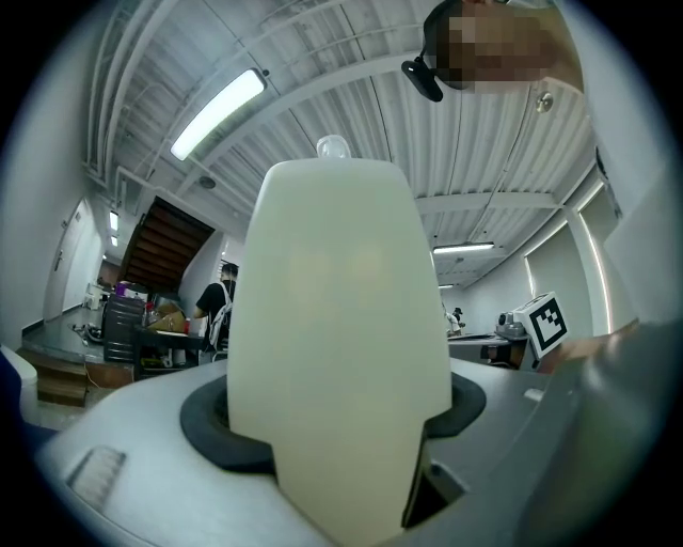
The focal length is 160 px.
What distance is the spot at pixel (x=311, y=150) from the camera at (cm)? Approximately 144.2 cm
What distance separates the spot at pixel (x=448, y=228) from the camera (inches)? Approximately 102.8 in
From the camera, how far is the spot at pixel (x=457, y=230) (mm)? Approximately 2634 mm
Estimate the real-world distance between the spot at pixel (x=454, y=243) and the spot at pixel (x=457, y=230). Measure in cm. Approximately 53.8 cm
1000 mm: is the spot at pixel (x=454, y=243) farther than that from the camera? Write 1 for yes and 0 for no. 1
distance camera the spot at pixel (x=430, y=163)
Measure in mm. Approximately 1494 mm
